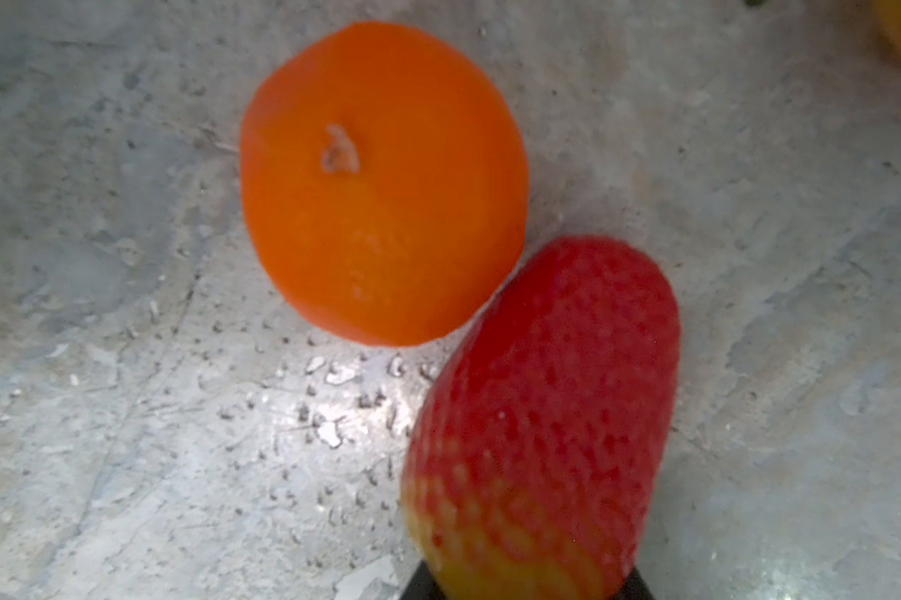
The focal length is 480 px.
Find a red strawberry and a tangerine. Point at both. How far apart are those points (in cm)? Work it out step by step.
Red strawberry: at (514, 557), depth ≈ 6.9 cm
Tangerine: at (382, 152), depth ≈ 6.3 cm
Difference in the image plane ≈ 5.6 cm
Depth difference = 6.9 - 6.3 = 0.6 cm
Straight-line distance = sqrt(difference in the image plane^2 + depth difference^2) = sqrt(5.6^2 + 0.6^2) = 5.6 cm
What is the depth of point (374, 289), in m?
0.070
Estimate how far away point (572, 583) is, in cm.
7.1
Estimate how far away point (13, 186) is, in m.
0.093
